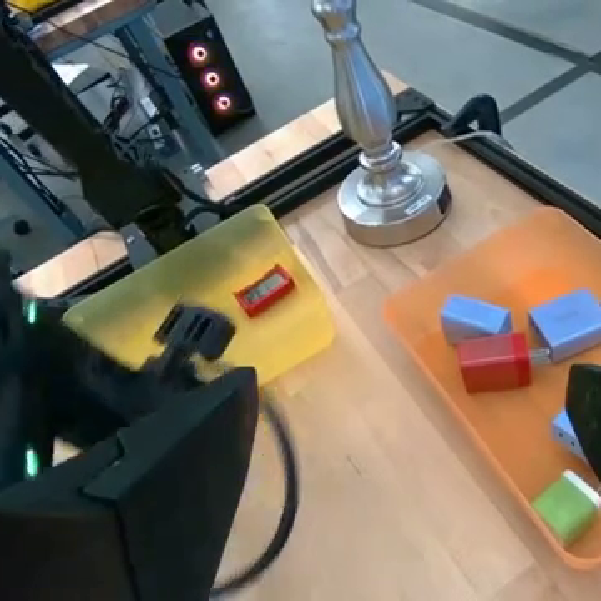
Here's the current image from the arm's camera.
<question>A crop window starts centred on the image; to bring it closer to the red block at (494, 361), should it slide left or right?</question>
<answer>Right.</answer>
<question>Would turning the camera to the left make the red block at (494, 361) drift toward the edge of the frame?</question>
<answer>Yes.</answer>
